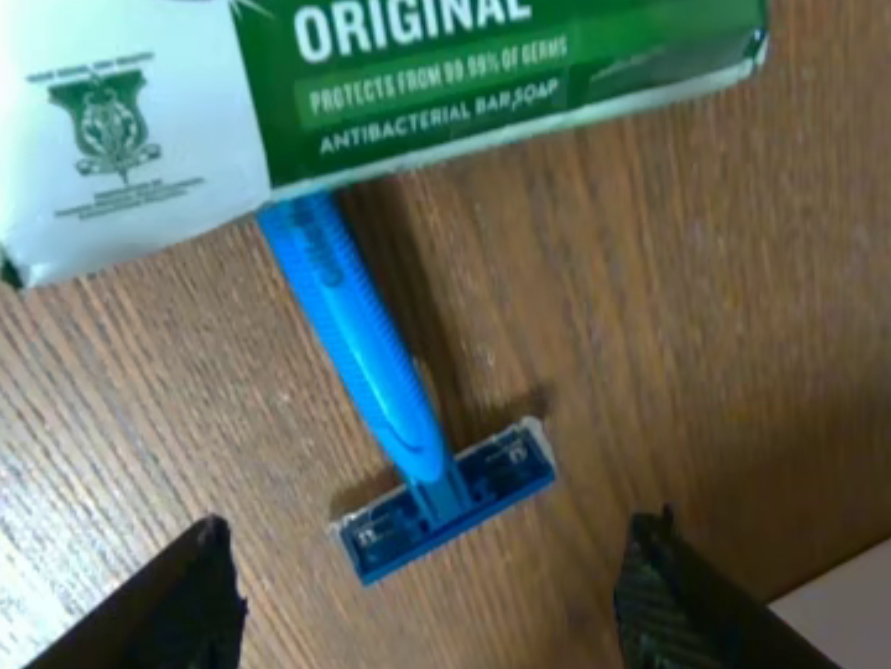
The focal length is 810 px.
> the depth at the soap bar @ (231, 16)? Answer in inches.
Estimated at 2.6 in.
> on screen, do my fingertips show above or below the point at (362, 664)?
In the picture, the fingertips are above the point at (362, 664).
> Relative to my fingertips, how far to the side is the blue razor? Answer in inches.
Looks like 0.2 in right.
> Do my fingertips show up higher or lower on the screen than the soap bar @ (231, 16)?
The fingertips are lower in the 2D image.
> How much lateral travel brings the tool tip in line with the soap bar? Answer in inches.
It comes to 0.6 in left.
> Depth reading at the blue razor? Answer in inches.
I'd estimate 5.5 in.
